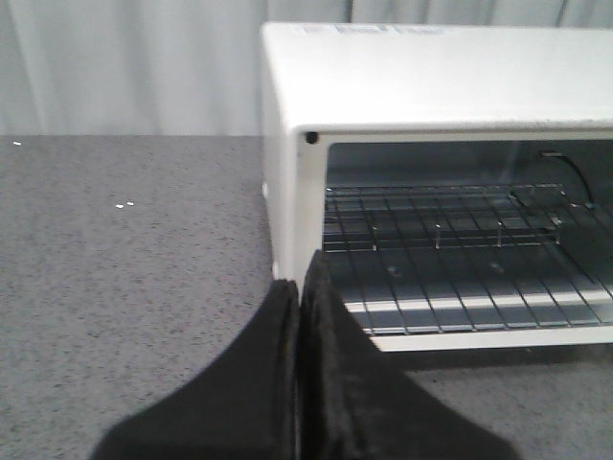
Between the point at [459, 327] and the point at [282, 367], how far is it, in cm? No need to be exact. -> about 31 cm
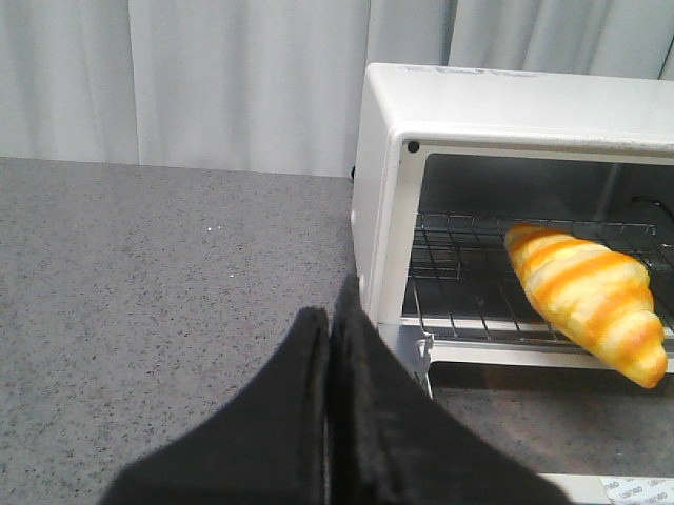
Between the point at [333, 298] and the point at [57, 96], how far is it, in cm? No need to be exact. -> about 49 cm
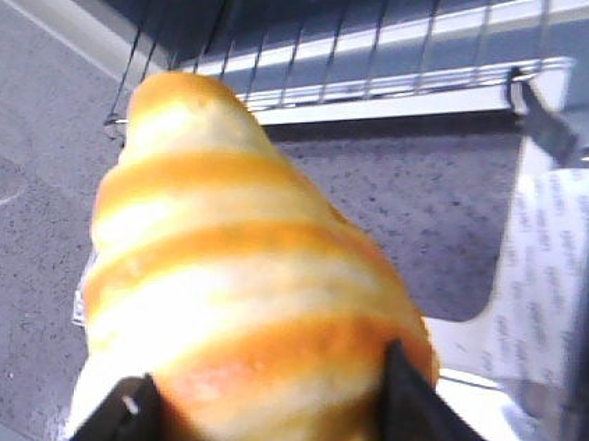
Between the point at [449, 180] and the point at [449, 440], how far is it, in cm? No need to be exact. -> about 25 cm
